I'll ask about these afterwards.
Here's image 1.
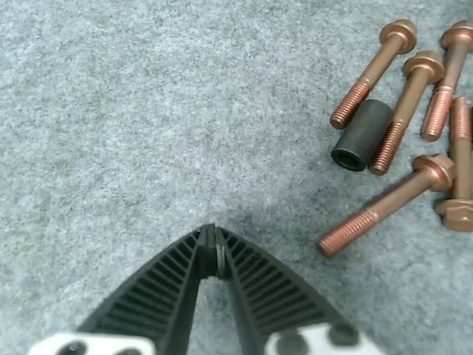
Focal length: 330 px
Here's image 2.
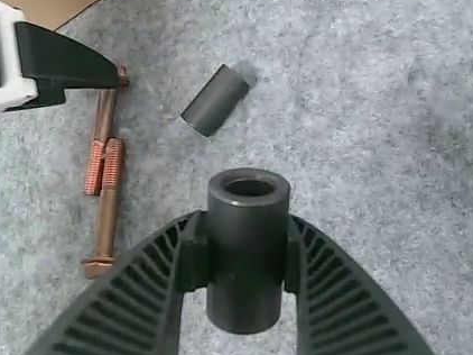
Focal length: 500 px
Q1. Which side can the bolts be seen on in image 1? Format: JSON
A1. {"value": "right"}

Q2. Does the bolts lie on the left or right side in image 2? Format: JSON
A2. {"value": "left"}

